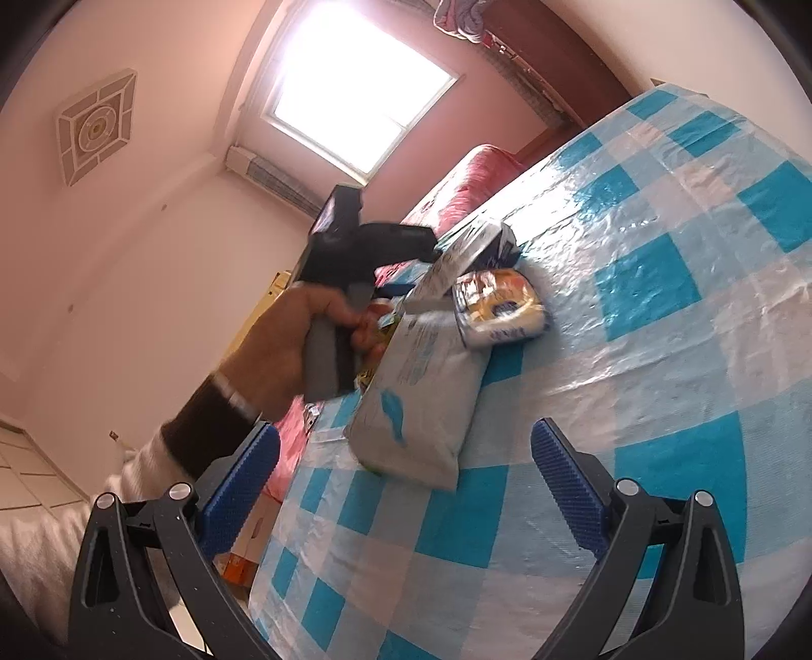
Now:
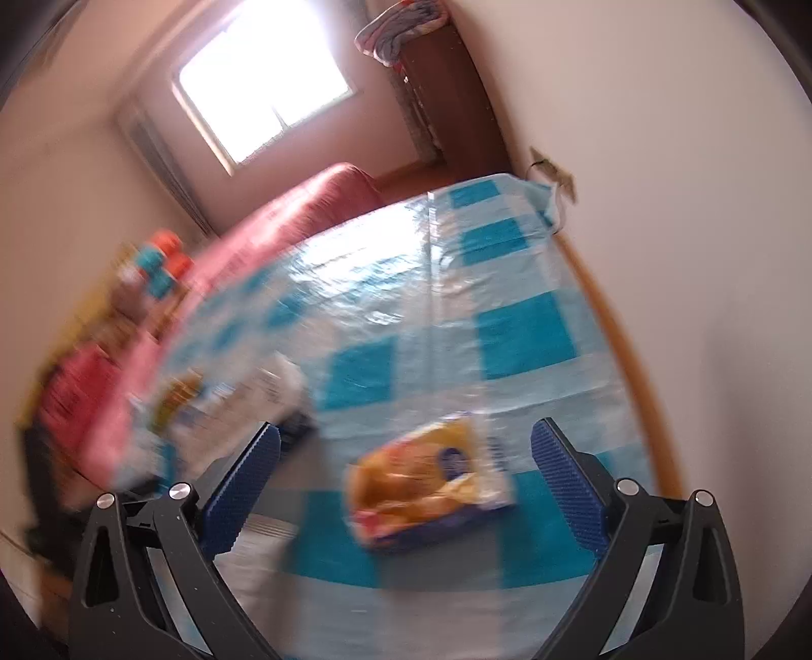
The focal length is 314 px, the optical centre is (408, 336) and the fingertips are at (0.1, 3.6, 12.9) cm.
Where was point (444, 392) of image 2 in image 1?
[754, 275]
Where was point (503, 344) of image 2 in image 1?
[779, 215]
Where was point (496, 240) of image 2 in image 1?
[707, 131]
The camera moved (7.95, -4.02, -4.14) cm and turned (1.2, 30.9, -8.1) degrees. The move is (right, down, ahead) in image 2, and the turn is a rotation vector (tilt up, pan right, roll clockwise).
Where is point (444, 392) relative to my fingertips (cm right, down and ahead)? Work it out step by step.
In image 1: (754, 275)
Lens distortion: significant, but it mostly cancels in the depth
Corrected for the turn = (754, 275) rotated by (-1.2, -30.9, 8.1) degrees = (506, 324)
Parallax in y = 324 - 392 = -68 px
Pixels from centre = 324 - 336 = -12 px
Depth = (focal length * move down - pixels from centre * move ahead) / parallax = (314 * (-4.02) - (-12) * (-4.14)) / (-68) = (-1262.28 - 49.68) / (-68) = -1311.96 / (-68) = 19.3 cm
Right of the camera = (x - centre x) * depth / focal length = (444 - 408) * 19.3 / 314 = 2.2 cm
Down from the camera = (y - centre y) * depth / focal length = (392 - 336) * 19.3 / 314 = 3.4 cm
Offset = (right, down, depth) - fingertips = (2.2, 3.4, 19.3) - (0.1, 3.6, 12.9) = (2.1, -0.2, 6.4) cm
If I closed now, would that point be between the fingertips? no
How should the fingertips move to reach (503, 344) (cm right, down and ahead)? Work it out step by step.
In image 1: (779, 215)
Lens distortion: too large to triangulate
Depth ~ 18.8 cm
Right of the camera = (x - centre x) * depth / focal length = (503 - 408) * 18.8 / 314 = 5.7 cm
Down from the camera = (y - centre y) * depth / focal length = (344 - 336) * 18.8 / 314 = 0.5 cm
Offset = (right, down, depth) - fingertips = (5.7, 0.5, 18.8) - (0.1, 3.6, 12.9) = (5.6, -3.1, 5.9) cm
If I closed now, would that point be between the fingertips? no
